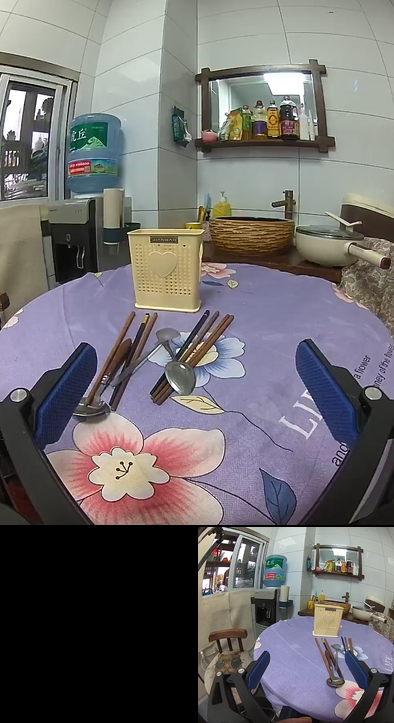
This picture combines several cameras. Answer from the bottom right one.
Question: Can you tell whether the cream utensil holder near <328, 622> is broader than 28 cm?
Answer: No

